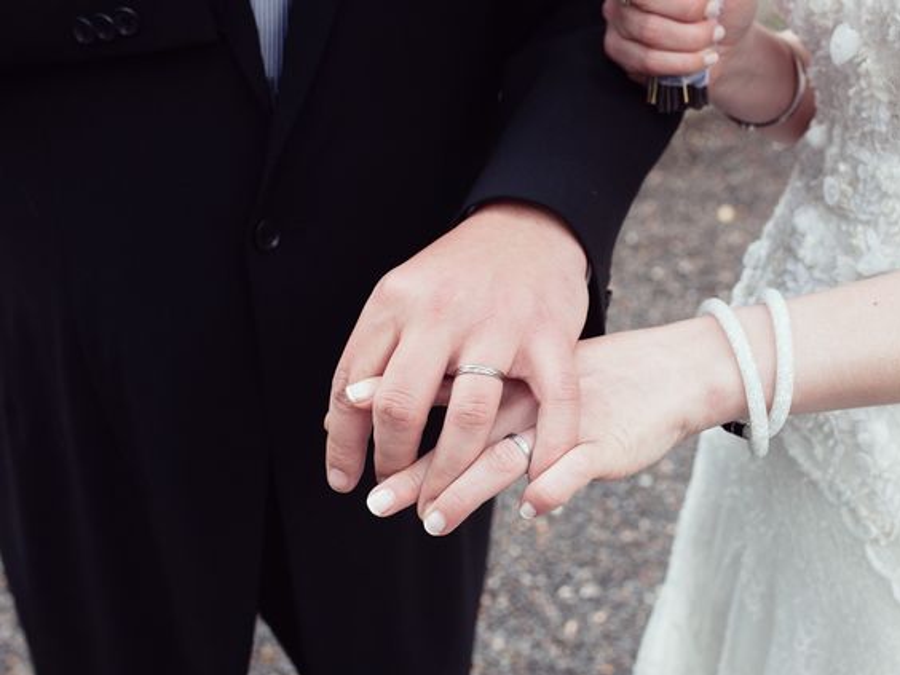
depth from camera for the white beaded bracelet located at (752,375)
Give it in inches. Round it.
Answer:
Maybe 30 inches.
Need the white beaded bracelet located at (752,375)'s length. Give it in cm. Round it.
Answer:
I make the white beaded bracelet located at (752,375) about 7 centimeters.
